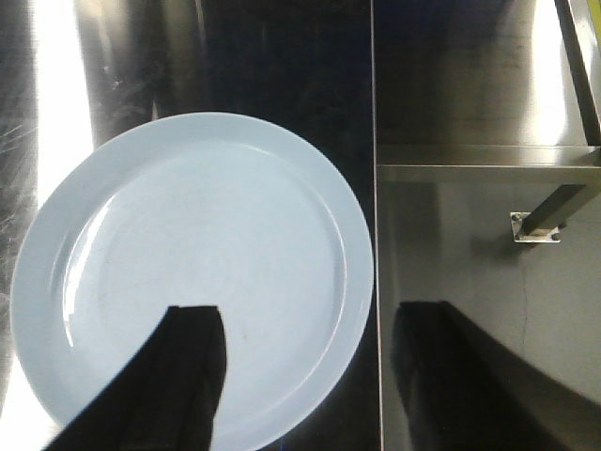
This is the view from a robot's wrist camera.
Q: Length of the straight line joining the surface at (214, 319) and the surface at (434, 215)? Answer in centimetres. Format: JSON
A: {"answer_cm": 103.5}
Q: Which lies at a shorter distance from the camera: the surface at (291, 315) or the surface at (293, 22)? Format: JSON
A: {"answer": "surface at (291, 315)"}
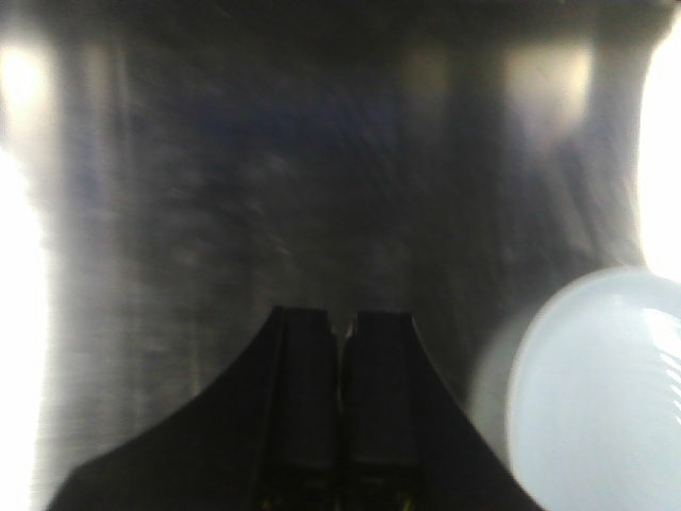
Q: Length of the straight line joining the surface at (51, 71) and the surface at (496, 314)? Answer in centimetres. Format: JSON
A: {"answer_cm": 27.3}
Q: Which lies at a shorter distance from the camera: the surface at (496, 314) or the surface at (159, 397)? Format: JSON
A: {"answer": "surface at (159, 397)"}
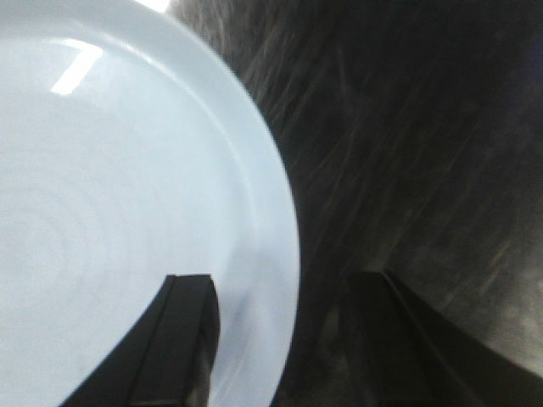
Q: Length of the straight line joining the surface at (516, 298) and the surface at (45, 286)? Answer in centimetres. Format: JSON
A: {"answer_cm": 16.8}
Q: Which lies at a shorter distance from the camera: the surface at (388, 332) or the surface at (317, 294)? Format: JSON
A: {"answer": "surface at (388, 332)"}
